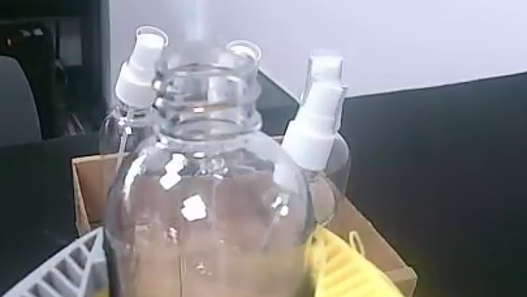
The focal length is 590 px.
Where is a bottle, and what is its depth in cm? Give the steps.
Position in the image: (207, 235)
Edge pixels: (108, 250), (303, 250)
Size in pixels = 303 − 108 = 195 px
True size ≈ 3.8 cm
Depth = focal length × true size ÷ size in pixels = 590 × 3.8 ÷ 195 = 11.5 cm
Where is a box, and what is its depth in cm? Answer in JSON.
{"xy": [89, 196], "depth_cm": 37.4}
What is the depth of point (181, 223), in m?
0.108
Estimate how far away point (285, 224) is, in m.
0.109
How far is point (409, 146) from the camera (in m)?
0.540
